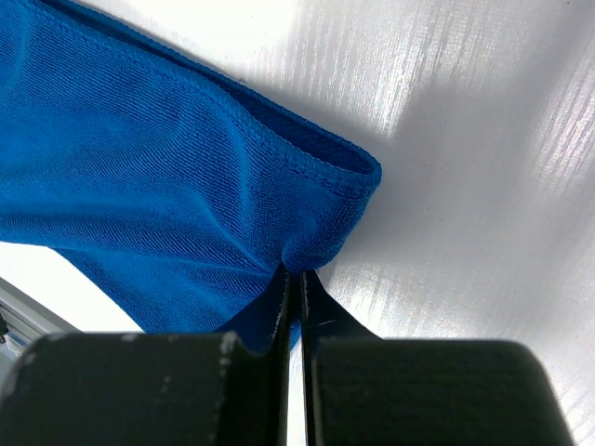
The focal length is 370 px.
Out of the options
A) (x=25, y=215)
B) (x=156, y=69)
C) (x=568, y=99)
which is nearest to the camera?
(x=568, y=99)

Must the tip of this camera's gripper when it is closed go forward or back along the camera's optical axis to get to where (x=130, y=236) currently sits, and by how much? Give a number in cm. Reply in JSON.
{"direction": "forward", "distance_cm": 3.5}

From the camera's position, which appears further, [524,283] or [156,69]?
[156,69]

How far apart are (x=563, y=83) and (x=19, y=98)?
0.756ft

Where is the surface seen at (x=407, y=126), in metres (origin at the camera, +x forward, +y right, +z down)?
(0.115, 0.034, -0.030)

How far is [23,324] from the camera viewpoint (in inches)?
15.63

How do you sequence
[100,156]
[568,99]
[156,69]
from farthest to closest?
[100,156] > [156,69] > [568,99]

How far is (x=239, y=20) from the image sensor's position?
0.13 metres

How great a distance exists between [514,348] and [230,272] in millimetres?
141

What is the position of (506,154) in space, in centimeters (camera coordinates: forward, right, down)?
(10.5, 6.0, -2.0)

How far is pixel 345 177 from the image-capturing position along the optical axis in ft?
0.41

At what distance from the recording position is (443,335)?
0.470ft

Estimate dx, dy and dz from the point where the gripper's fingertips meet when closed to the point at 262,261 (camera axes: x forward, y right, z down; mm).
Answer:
(1, -14, -1)

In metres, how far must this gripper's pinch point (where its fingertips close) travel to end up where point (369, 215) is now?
0.04

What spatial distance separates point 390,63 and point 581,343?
110mm

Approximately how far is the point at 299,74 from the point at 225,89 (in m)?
0.03

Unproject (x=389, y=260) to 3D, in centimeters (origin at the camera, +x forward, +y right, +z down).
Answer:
(14.1, 3.5, 1.5)

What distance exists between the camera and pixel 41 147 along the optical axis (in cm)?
19.7

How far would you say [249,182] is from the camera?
14.0 centimetres

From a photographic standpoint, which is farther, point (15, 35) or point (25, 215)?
point (25, 215)

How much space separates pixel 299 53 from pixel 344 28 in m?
0.02

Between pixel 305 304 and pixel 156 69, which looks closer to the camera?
pixel 305 304

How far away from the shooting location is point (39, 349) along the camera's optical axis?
36mm

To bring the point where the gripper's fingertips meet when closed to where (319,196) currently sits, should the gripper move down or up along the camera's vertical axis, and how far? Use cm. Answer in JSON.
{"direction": "up", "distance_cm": 2.6}

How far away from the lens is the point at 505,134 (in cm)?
10.3

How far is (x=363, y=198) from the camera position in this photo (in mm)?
126

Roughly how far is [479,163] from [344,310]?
0.06 metres
